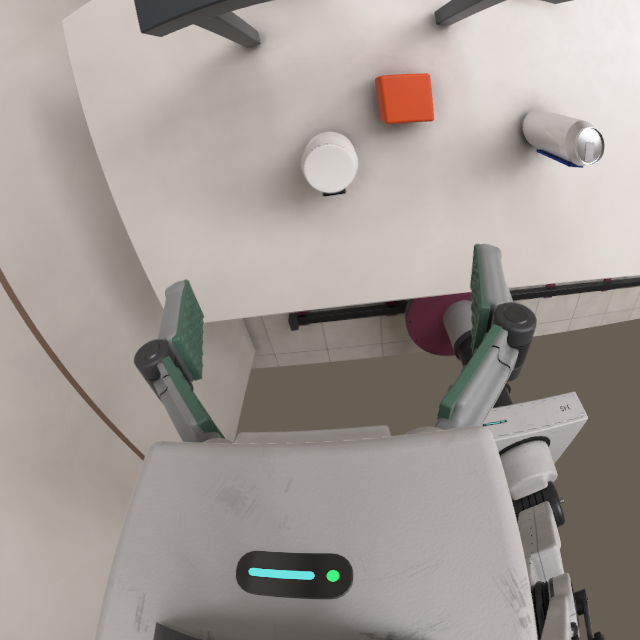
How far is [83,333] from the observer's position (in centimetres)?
62.0

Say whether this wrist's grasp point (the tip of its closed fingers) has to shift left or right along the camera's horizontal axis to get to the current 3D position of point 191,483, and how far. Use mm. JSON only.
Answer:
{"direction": "left", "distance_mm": 30}

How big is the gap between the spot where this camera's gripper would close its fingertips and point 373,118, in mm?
326

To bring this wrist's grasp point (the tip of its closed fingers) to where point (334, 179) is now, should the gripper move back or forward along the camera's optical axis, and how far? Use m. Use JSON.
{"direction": "forward", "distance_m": 0.183}

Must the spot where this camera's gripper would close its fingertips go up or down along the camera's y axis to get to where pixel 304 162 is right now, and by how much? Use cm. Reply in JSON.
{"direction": "up", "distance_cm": 15.1}

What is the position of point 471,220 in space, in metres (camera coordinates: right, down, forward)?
(0.228, -0.150, 0.449)

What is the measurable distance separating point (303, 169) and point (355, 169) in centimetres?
6.0

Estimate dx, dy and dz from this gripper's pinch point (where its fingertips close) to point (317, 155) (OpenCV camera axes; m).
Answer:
(-0.007, -0.156, 0.166)

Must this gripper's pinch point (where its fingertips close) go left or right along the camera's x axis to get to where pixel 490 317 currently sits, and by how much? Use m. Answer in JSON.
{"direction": "right", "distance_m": 0.057}

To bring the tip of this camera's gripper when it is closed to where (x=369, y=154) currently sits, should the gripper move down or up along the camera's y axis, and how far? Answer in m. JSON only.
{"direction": "up", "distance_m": 0.201}

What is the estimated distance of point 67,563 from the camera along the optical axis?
402mm

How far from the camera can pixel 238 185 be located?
43.2 cm

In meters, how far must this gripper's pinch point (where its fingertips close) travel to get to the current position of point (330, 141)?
0.248

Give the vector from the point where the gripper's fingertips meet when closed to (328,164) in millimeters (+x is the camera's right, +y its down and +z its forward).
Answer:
(5, -148, 172)

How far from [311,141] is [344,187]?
3.01 inches

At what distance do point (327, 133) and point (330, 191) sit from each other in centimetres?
8.7

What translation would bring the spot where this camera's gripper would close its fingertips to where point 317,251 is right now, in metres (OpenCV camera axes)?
(-0.008, -0.085, 0.339)

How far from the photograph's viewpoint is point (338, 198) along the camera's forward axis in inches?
17.39

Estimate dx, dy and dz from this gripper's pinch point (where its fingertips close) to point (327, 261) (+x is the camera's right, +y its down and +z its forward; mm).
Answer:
(7, -71, 349)

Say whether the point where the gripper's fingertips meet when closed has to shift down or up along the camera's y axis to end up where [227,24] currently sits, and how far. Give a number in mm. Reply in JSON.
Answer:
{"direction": "up", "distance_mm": 232}
